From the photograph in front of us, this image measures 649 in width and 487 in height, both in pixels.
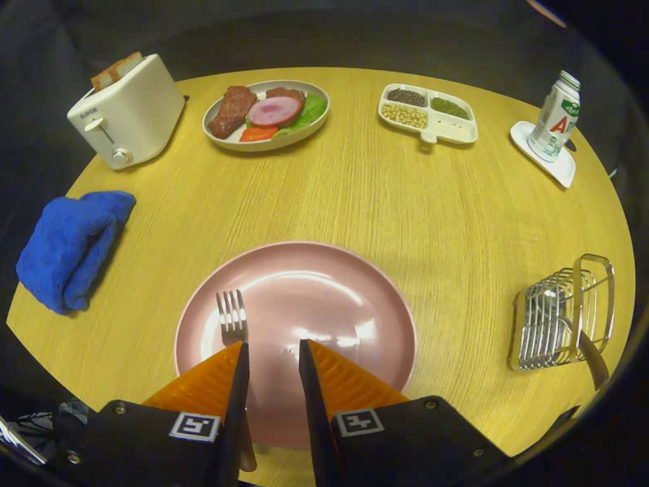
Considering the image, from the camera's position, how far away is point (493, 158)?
1.096 feet

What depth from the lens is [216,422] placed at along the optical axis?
62mm

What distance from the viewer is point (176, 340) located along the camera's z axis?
190mm

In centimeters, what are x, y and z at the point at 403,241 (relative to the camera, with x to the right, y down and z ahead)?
(8.2, -0.3, 27.2)

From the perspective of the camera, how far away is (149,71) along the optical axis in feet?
0.909

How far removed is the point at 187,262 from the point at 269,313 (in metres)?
0.115

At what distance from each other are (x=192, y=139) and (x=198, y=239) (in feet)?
0.730

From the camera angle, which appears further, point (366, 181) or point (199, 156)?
point (199, 156)

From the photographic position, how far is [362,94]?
0.423 m

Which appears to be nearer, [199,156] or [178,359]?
[178,359]

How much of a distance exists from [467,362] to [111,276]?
1.346 ft

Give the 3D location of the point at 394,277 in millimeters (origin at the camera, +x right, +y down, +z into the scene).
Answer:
(69, 37, 253)

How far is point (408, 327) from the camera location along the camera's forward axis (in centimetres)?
20.1

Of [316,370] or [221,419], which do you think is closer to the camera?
[221,419]

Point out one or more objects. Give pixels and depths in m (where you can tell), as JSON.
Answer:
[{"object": "pink plate", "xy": [350, 303], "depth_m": 0.230}, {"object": "divided snack tray", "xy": [427, 114], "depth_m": 0.364}, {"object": "wire cutlery holder", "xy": [563, 313]}, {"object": "toaster", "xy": [127, 110], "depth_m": 0.256}, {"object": "desk", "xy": [465, 213], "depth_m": 0.288}, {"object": "fork", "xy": [232, 317], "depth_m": 0.220}]

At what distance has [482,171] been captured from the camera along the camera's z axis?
320 mm

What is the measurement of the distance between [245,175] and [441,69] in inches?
20.55

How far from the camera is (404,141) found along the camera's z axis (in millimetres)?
349
